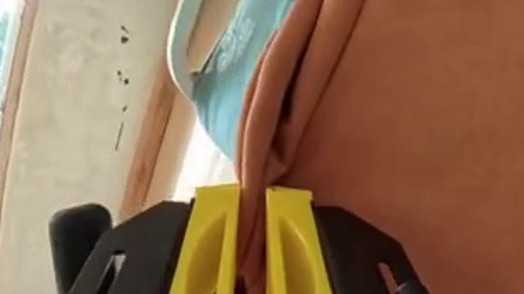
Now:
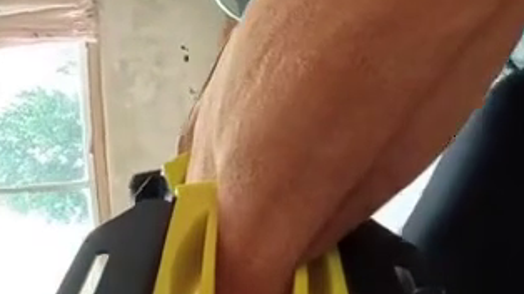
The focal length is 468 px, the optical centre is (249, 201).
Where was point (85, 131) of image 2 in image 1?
[1, 86]
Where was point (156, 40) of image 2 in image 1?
[97, 14]
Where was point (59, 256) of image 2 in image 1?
out of view
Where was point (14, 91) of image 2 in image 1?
out of view
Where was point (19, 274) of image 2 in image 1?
out of view
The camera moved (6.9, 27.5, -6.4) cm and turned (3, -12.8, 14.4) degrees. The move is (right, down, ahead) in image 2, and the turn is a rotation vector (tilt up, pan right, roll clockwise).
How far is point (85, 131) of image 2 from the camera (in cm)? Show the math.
Match in image 1: (1, 86)
Lens distortion: too large to triangulate
Estimated depth ≈ 354.4 cm
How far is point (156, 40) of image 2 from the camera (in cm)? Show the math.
Match in image 1: (97, 14)
Lens distortion: too large to triangulate
Estimated depth ≈ 334.7 cm
